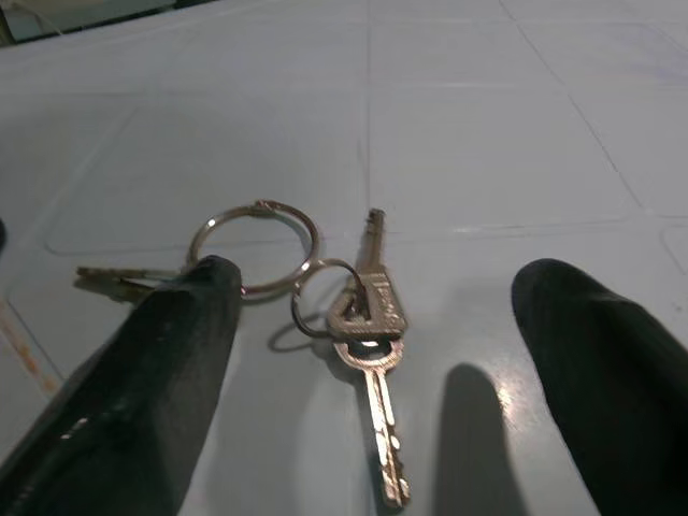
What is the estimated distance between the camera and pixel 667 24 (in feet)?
1.011

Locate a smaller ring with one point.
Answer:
(327, 298)

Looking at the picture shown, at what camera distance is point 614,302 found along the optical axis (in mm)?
73

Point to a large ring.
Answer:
(253, 244)

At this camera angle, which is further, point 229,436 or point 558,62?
point 558,62

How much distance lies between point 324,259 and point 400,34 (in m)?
0.197

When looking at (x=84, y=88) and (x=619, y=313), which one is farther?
(x=84, y=88)

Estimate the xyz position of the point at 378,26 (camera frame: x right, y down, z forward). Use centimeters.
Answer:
(2.1, -14.3, 27.5)

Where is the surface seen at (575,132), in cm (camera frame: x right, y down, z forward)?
(10.3, -5.3, 19.3)

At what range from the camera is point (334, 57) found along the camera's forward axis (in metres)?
0.237

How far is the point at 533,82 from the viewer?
0.228 meters

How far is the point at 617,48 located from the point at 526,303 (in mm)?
255

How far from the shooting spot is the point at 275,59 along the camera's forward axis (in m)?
0.232

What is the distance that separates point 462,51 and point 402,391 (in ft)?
0.723

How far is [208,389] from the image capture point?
8.3cm

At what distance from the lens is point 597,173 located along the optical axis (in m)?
0.172

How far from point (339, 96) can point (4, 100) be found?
0.145 meters

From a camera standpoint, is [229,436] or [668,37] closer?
[229,436]

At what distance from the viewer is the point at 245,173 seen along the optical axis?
0.160 meters
